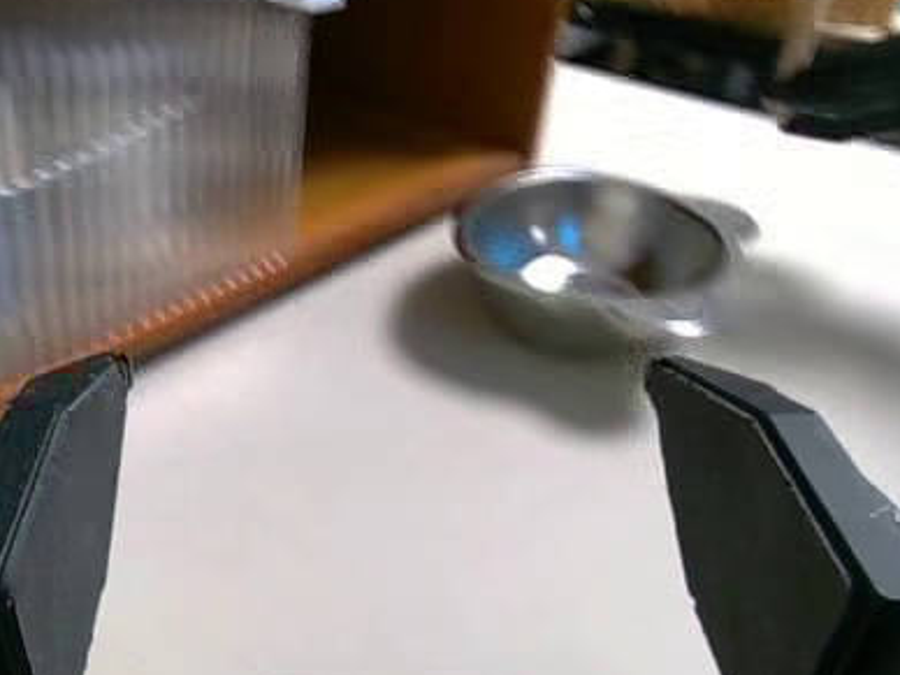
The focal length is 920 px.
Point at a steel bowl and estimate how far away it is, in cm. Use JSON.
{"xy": [588, 260], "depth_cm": 44.7}
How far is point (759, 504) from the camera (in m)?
0.085
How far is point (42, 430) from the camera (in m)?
0.085
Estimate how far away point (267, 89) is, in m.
0.350
